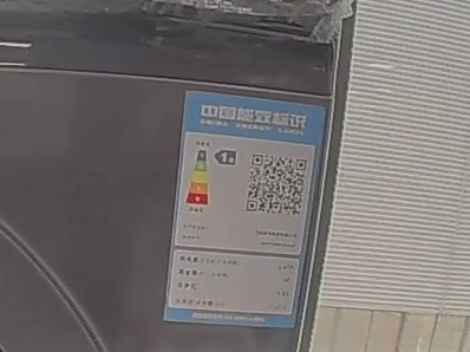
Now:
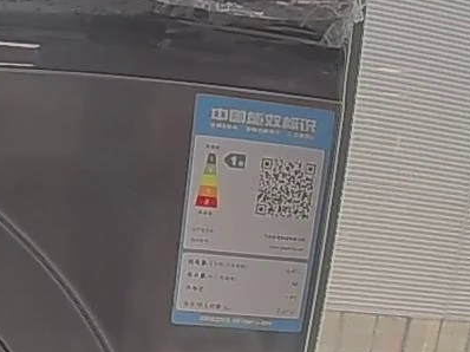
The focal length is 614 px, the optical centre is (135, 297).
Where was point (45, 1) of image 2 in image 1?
[34, 0]
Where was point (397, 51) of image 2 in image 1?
[390, 48]
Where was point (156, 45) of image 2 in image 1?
[146, 43]
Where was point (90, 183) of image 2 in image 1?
[81, 182]
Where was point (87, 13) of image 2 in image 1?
[77, 12]
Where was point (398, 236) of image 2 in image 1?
[392, 232]
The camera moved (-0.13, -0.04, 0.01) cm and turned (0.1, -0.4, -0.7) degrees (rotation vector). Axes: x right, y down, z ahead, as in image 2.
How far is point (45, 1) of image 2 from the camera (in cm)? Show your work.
In image 1: (34, 0)
Lens distortion: too large to triangulate
Depth by eye ≈ 25.1 cm
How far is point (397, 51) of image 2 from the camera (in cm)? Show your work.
In image 1: (390, 48)
Lens distortion: too large to triangulate
Depth by eye ≈ 82.7 cm
